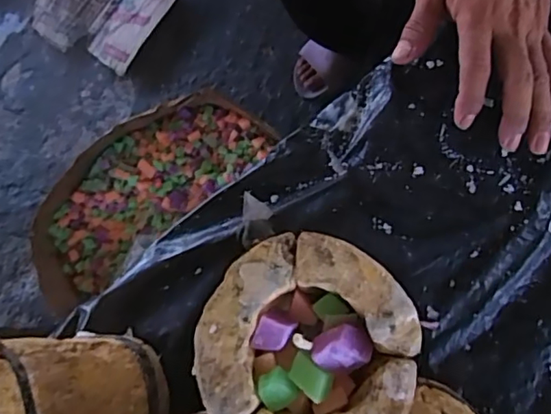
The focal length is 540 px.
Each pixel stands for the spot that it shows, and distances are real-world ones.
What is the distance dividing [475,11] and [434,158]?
4.24 inches

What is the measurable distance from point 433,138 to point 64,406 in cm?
27.3

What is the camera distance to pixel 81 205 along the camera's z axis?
3.313 ft

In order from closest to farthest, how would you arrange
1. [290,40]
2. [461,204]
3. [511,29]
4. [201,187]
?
[511,29]
[461,204]
[201,187]
[290,40]

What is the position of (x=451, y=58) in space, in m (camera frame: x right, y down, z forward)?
(0.134, -0.113, 0.390)

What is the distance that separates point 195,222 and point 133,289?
6.1 centimetres

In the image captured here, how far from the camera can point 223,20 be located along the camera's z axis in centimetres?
121.3

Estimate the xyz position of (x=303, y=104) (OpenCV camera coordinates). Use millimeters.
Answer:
(61, -221, 1143)

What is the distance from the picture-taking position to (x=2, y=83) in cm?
126.7

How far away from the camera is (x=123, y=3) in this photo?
4.075 feet

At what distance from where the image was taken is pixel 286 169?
0.405 m

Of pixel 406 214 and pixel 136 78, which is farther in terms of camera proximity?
pixel 136 78

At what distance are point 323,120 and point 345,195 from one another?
6.0cm

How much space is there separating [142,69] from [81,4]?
21.6 centimetres

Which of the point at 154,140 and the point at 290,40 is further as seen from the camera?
the point at 290,40

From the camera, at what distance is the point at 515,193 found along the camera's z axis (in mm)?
370

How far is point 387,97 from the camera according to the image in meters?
0.392

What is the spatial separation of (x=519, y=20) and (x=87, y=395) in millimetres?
339

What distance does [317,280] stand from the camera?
0.781ft

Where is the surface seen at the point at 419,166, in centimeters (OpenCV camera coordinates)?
(10.5, -3.0, 38.5)

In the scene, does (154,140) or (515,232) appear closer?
(515,232)

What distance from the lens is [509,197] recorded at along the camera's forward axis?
0.371 m

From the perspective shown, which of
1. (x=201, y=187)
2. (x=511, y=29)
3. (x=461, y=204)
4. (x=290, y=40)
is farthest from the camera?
(x=290, y=40)
